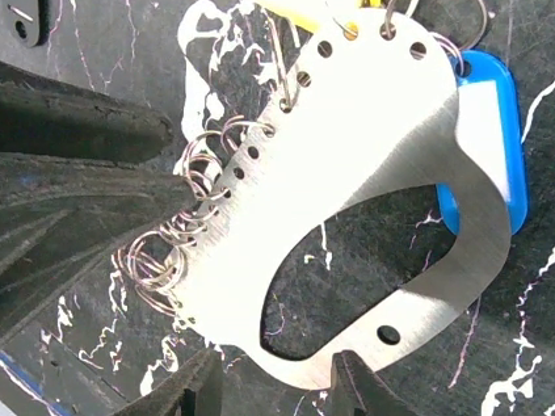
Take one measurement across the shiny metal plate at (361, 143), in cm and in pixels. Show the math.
Physical span ≈ 8.3 cm
Opposite edges: (247, 138), (481, 290)
Span in the image = √((481 − 247)² + (290 − 138)²) = 279 px
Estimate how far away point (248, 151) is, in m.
0.176
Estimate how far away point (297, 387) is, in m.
0.225
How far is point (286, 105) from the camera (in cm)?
16.1
